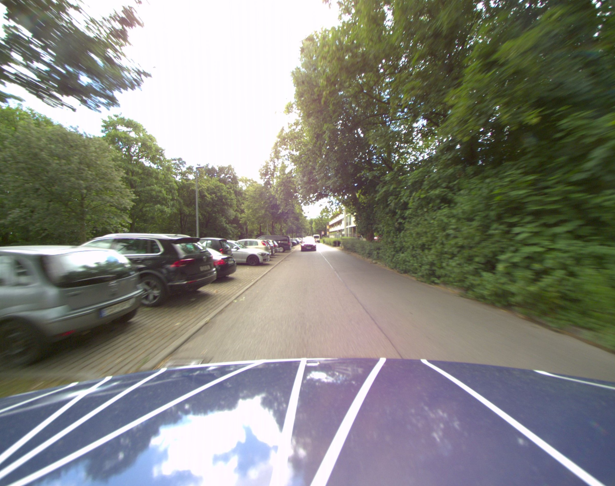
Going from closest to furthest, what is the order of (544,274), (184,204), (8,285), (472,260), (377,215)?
(8,285) < (544,274) < (472,260) < (377,215) < (184,204)

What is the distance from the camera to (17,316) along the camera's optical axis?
8.82 feet

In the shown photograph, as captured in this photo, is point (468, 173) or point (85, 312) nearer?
point (85, 312)

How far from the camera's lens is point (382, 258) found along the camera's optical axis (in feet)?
37.0

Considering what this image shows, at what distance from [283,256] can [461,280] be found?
16566 mm

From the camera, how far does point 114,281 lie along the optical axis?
376 cm

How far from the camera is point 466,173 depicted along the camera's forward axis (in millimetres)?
6297

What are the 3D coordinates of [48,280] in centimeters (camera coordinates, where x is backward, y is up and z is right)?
(-297, -48, -336)

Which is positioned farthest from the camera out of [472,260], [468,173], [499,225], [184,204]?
[184,204]

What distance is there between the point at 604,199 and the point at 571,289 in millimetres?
1492

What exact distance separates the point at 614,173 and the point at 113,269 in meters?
7.46

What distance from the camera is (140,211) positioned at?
2765 cm

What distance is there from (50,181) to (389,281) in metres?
16.8

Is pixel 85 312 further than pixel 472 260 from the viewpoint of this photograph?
No

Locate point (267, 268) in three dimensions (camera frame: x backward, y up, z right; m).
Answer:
(-12.91, -1.42, -2.23)

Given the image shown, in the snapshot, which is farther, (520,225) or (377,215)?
(377,215)

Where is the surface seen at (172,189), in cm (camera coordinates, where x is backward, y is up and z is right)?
(-2681, 618, -1577)

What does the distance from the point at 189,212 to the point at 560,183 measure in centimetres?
3224

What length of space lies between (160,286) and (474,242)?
670 cm

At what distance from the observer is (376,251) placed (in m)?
13.1

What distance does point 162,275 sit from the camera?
5035mm

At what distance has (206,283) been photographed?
19.4ft

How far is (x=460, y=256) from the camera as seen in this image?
18.9 ft
